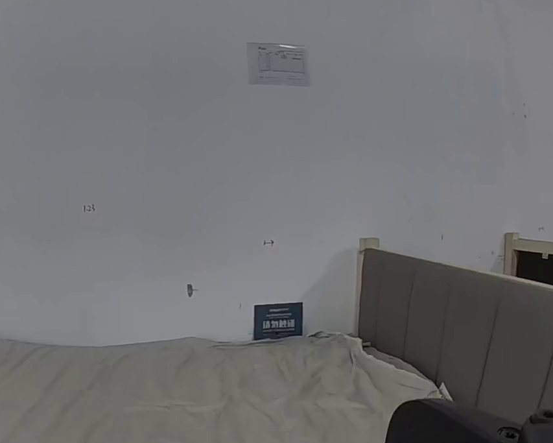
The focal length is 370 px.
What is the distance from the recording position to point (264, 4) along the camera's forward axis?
1.247 metres

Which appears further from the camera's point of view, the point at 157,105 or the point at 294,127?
the point at 294,127

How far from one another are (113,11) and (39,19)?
0.290 metres

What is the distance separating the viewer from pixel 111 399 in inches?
28.48

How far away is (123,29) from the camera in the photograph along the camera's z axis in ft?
3.663

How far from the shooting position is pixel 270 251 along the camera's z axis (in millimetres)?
1268

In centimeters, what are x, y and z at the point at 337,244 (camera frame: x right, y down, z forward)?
(22.2, 8.0, 133.0)

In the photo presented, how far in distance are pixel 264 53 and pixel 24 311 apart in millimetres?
1267

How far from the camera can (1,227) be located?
1022 mm

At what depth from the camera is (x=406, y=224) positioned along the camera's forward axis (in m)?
1.404

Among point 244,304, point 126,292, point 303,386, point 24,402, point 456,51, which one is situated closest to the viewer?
point 24,402

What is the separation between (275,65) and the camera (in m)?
1.260

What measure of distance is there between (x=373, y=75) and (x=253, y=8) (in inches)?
20.62

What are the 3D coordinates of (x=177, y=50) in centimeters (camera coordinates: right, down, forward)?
(-32.1, -60.5, 117.0)

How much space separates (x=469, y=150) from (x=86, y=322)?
1670mm

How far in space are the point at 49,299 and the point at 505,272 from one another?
1.927 metres

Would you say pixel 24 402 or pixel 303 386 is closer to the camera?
pixel 24 402

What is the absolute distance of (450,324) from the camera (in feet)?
2.501

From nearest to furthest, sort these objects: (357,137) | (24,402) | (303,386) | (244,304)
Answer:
(24,402) < (303,386) < (244,304) < (357,137)

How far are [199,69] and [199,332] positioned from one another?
91.6 cm

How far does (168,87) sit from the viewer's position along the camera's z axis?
116.5 centimetres

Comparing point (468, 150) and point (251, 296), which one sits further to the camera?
point (468, 150)

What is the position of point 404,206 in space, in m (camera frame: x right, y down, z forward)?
(0.500, -0.057, 1.399)
